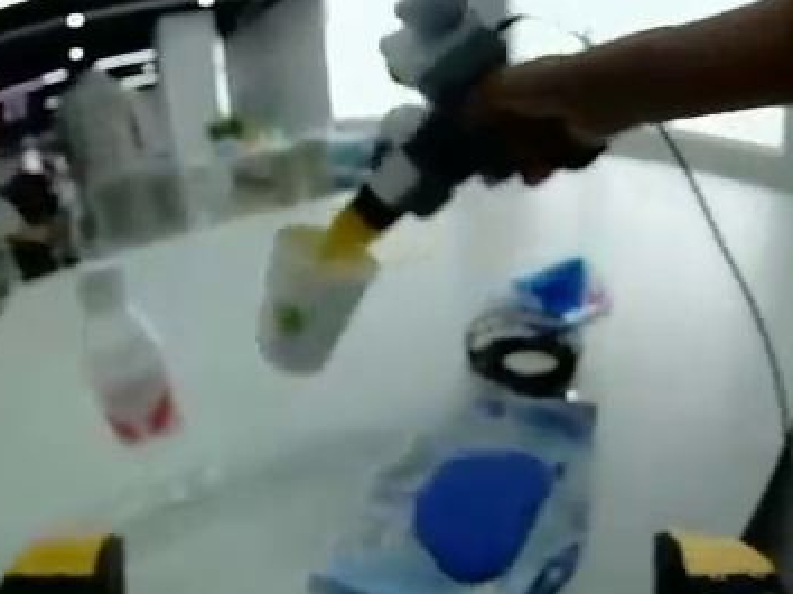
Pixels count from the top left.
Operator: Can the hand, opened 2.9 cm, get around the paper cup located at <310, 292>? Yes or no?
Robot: No.
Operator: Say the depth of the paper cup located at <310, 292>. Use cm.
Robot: 28.8
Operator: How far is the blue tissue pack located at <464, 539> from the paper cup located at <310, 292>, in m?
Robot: 0.174
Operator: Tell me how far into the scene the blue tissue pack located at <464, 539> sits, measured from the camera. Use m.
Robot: 0.258
